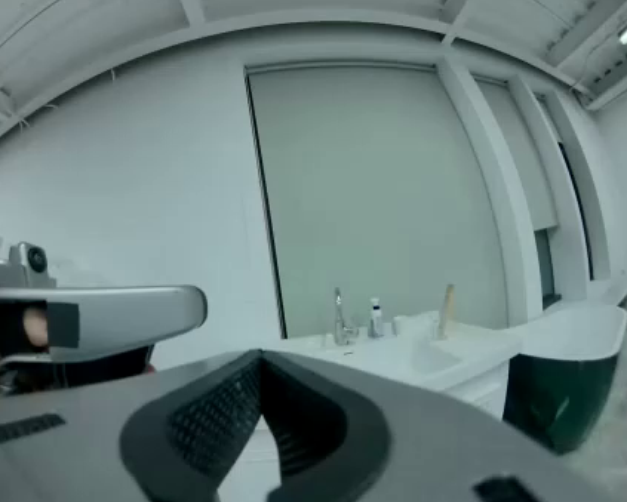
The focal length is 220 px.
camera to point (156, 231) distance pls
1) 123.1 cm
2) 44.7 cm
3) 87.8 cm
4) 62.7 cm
3
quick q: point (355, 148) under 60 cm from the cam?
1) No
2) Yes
1
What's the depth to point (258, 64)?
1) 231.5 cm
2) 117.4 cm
2
